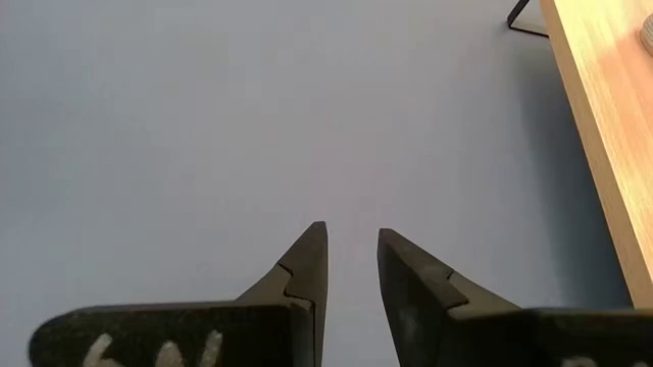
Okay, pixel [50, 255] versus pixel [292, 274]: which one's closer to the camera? Pixel [292, 274], it seems.
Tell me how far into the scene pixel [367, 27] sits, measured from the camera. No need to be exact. The depth is 260 mm.
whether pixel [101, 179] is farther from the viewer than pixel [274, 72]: nope
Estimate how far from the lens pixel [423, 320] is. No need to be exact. Close to 73 mm.
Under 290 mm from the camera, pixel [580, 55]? yep
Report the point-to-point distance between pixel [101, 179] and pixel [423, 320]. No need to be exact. Somewhere around 175 mm.
